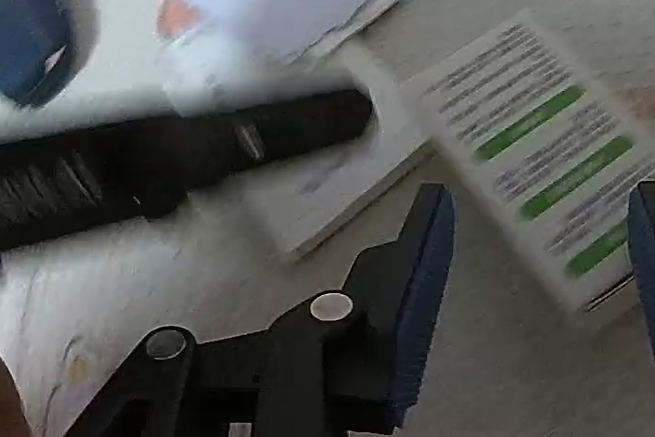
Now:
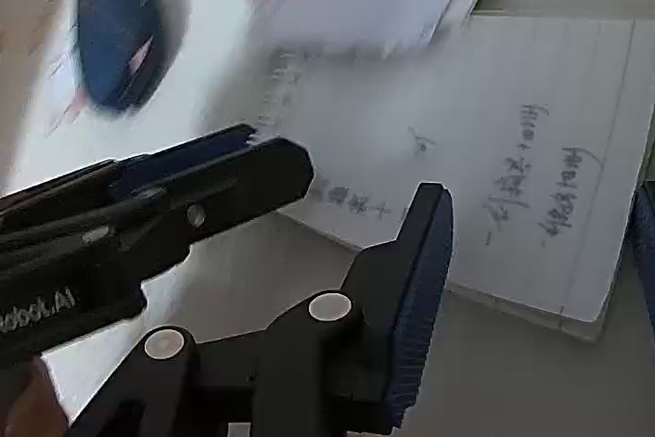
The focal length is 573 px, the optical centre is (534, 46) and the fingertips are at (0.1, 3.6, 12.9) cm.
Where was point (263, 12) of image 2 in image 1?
[173, 46]
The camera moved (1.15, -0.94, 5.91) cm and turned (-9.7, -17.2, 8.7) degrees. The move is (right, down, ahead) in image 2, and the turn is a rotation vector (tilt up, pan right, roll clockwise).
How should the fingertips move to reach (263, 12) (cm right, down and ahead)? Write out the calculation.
Same point in image 1: (173, 46)
Lens distortion: too large to triangulate
Estimated depth ≈ 20.9 cm
Right of the camera ≈ -10.7 cm
Down from the camera ≈ -1.3 cm
From the fingertips = (right, down, depth) - fingertips = (-10.7, -1.3, 20.9) - (0.1, 3.6, 12.9) = (-10.8, -4.9, 8.0) cm
Would closing now pinch that exact spot? no
